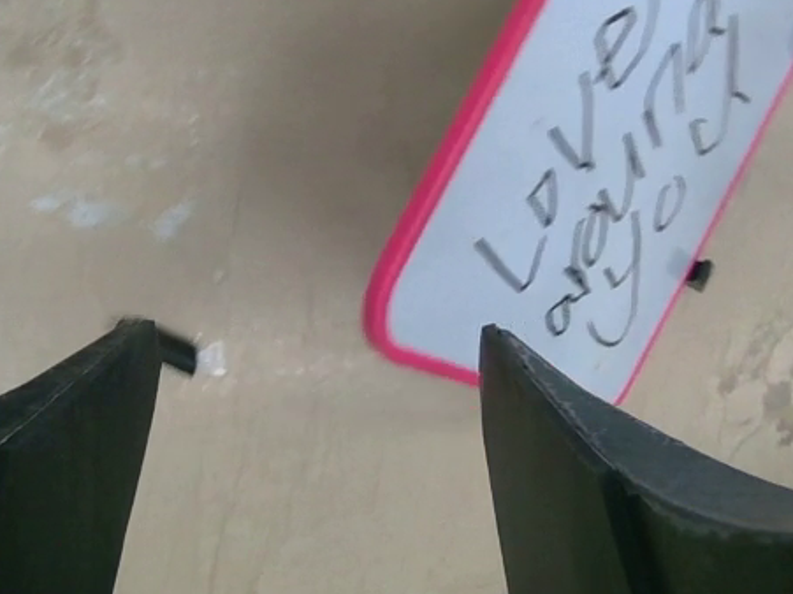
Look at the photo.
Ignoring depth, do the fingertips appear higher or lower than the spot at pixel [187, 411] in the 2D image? higher
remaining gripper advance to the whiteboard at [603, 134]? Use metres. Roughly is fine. 0.12
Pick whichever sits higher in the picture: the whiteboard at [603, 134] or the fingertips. the whiteboard at [603, 134]
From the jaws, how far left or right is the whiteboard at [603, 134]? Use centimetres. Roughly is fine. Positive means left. -10
